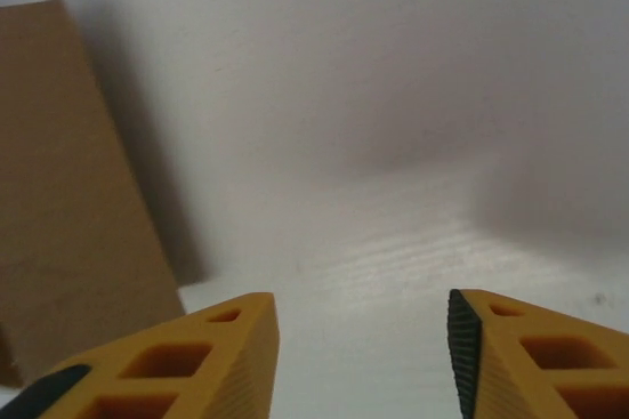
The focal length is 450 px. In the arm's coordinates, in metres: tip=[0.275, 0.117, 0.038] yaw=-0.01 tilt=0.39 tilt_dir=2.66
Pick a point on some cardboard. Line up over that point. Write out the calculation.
Cardboard: pixel (87, 280)
Where the gripper would land: (405, 256)
Offset right in the image ≈ -0.075 m
Offset up in the image ≈ -0.004 m
Image right, in the arm's axes = (cos(yaw), sin(yaw)) = (cos(-0.01), sin(-0.01)) = (1.000, -0.010)
Image up, in the arm's axes = (-sin(yaw), cos(yaw)) = (0.010, 1.000)
Move = offset right × image right + offset up × image up = -0.075 × (1.000, -0.010) + (-0.004) × (0.010, 1.000) = (-0.075, -0.003) m
New position = tip + move = (0.275, 0.117) + (-0.075, -0.003) = (0.200, 0.114) m
Length of the move = √((-0.075)² + (-0.003)²) = 0.075 m
Lined up before the move (within 0.02 m)? 0.075 ≥ 0.02, so no
